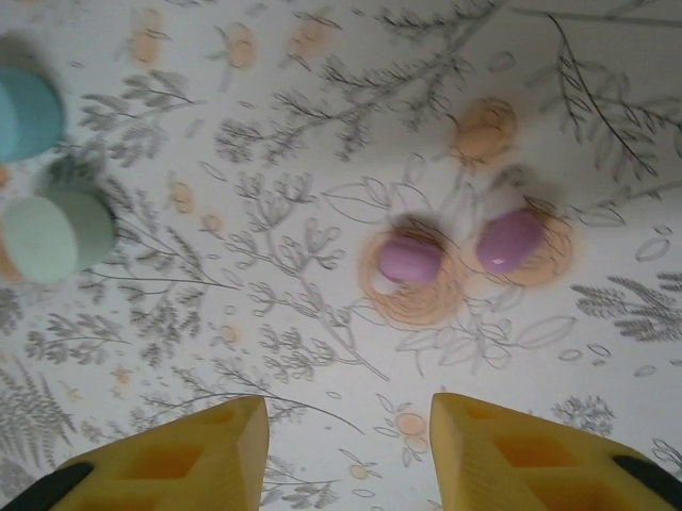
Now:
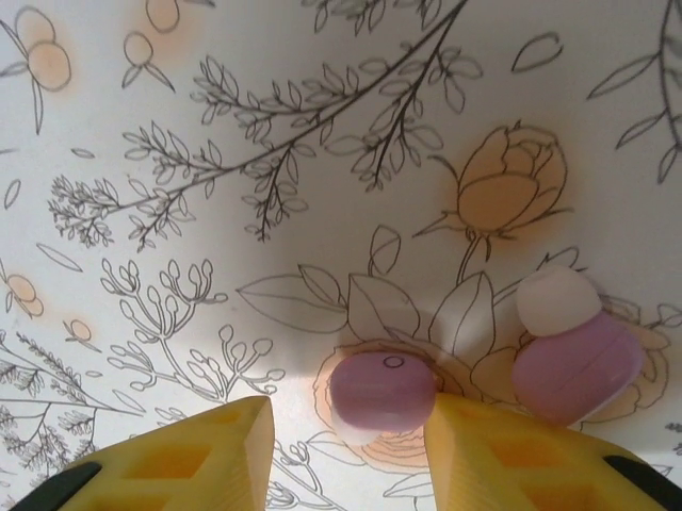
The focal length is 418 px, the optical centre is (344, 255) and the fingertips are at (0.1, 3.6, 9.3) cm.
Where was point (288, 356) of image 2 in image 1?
[348, 240]
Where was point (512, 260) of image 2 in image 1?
[485, 176]
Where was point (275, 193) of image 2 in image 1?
[357, 132]
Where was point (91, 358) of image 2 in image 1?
[214, 244]
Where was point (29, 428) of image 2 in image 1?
[152, 302]
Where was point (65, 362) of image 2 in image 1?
[195, 248]
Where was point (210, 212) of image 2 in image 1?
[316, 143]
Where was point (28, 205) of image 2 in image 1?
[202, 136]
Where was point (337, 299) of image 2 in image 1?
[384, 200]
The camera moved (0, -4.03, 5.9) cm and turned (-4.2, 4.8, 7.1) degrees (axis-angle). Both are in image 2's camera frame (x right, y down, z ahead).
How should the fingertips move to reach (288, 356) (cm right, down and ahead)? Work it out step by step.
Match in image 1: (348, 240)
Lens distortion: small
Corrected for the turn = (348, 240) rotated by (4.2, -4.8, -7.1) degrees = (309, 211)
Shift in y = 211 - 356 = -145 px
Pixels from centre = 211 - 255 = -44 px
Depth = (focal length * move down - pixels from centre * move ahead) / shift = (418 * (-4.03) - (-44) * 5.9) / (-145) = (-1684.54 - (-259.6)) / (-145) = -1424.94 / (-145) = 9.8 cm
Right of the camera = (x - centre x) * depth / focal length = (288 - 344) * 9.8 / 418 = -1.3 cm
Down from the camera = (y - centre y) * depth / focal length = (356 - 255) * 9.8 / 418 = 2.4 cm
Offset = (right, down, depth) - fingertips = (-1.3, 2.4, 9.8) - (0.1, 3.6, 9.3) = (-1.4, -1.2, 0.5) cm
Is that point where the fingertips would close? maybe
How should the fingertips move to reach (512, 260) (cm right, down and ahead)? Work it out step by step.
Match in image 1: (485, 176)
Lens distortion: small
Corrected for the turn = (485, 176) rotated by (4.2, -4.8, -7.1) degrees = (437, 131)
Shift in y = 131 - 260 = -129 px
Pixels from centre = 131 - 255 = -124 px
Depth = (focal length * move down - pixels from centre * move ahead) / shift = (418 * (-4.03) - (-124) * 5.9) / (-129) = (-1684.54 - (-731.6)) / (-129) = -952.94 / (-129) = 7.4 cm
Right of the camera = (x - centre x) * depth / focal length = (512 - 344) * 7.4 / 418 = 3.0 cm
Down from the camera = (y - centre y) * depth / focal length = (260 - 255) * 7.4 / 418 = 0.1 cm
Offset = (right, down, depth) - fingertips = (3.0, 0.1, 7.4) - (0.1, 3.6, 9.3) = (2.9, -3.5, -1.9) cm
Is that point where the fingertips would close? no
